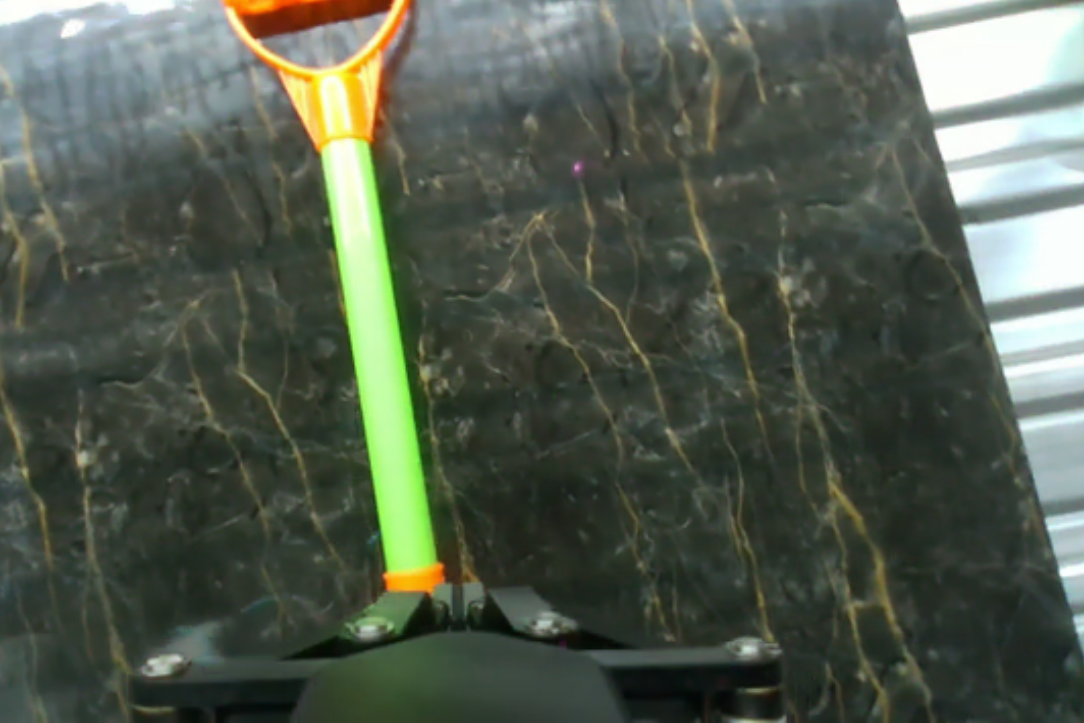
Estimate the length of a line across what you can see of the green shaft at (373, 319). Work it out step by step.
Physical span: about 16.6 cm
Opposite edges: (345, 139), (412, 570)
Apparent span = sqrt((412 - 345)^2 + (570 - 139)^2) = 436 px
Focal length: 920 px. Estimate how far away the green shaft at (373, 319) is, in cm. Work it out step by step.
Depth = focal length * physical span / apparent span = 920 * 16.6 / 436 = 35.0 cm
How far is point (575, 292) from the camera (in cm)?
36.7
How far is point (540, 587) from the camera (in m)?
0.363
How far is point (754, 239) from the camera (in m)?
0.363
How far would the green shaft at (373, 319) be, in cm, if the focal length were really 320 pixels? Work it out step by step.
Depth = focal length * physical span / apparent span = 320 * 16.6 / 436 = 12.2 cm
